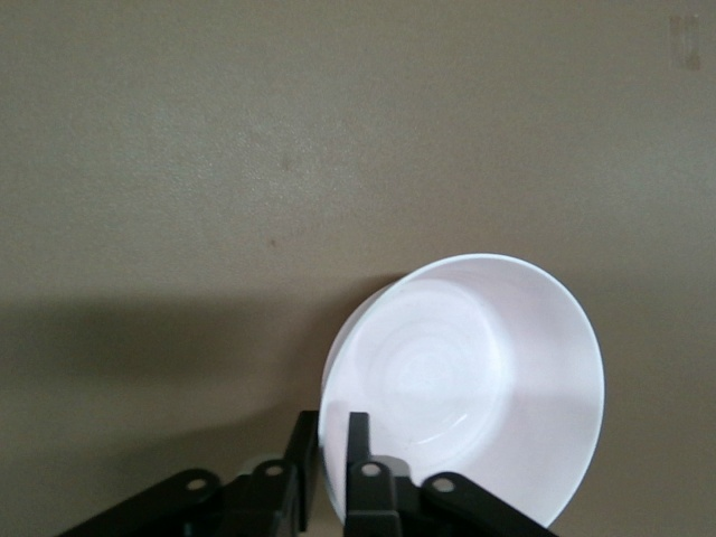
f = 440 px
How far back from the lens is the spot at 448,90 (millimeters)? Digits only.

191

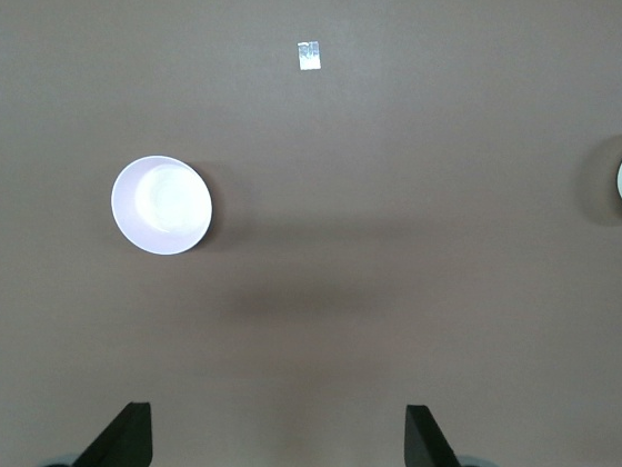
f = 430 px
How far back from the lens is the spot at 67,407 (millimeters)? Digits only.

631

